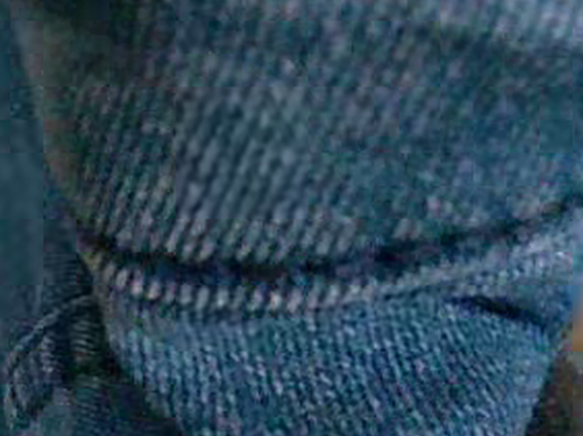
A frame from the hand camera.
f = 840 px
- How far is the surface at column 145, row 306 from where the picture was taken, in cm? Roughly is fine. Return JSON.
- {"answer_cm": 6}
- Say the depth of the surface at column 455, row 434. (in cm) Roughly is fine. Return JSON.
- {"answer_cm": 6}
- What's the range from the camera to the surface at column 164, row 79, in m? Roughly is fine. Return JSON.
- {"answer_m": 0.05}
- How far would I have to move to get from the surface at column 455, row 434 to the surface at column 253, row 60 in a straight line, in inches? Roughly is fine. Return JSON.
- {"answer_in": 1}
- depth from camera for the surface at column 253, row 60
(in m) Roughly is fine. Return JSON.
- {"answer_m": 0.05}
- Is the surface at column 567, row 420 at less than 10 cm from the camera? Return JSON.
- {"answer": true}
